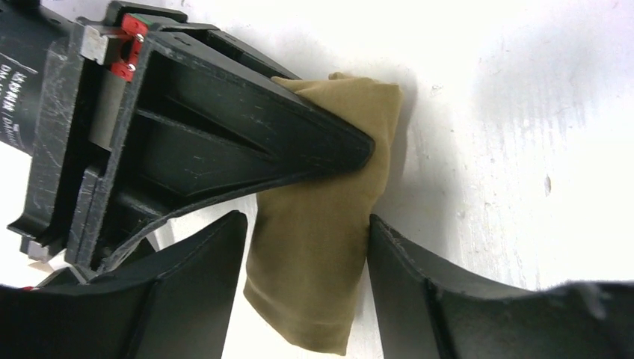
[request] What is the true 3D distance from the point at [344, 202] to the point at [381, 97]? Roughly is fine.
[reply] Straight line: 4 centimeters.
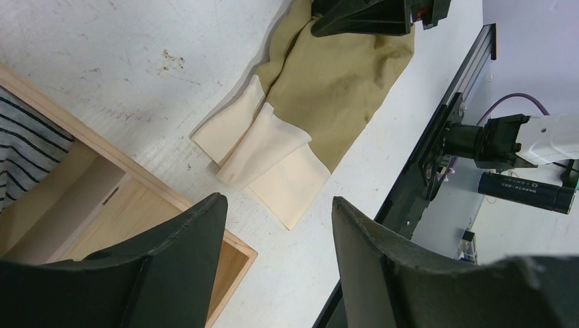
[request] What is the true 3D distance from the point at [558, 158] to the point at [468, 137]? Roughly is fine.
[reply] Straight line: 13 centimeters.
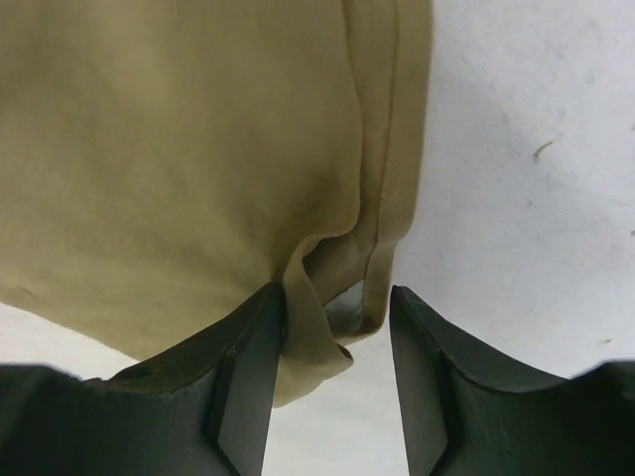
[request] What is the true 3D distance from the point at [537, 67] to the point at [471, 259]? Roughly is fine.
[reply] Straight line: 7 centimeters.
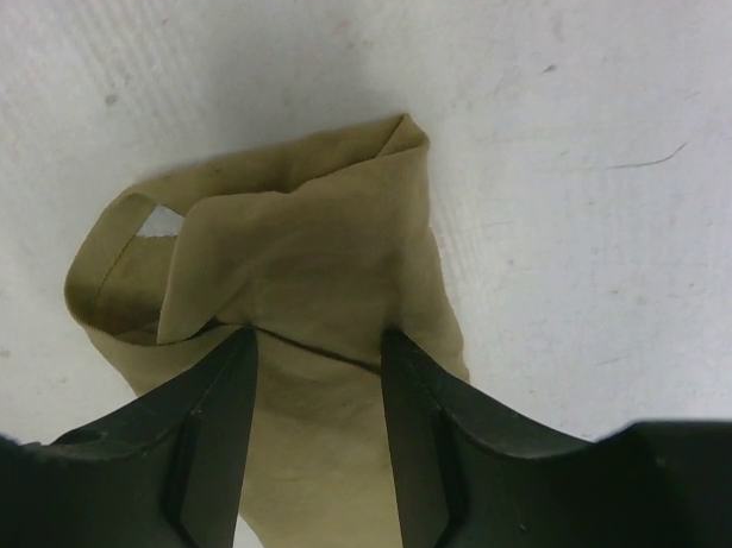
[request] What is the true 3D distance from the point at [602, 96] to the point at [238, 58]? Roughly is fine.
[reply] Straight line: 8 centimeters.
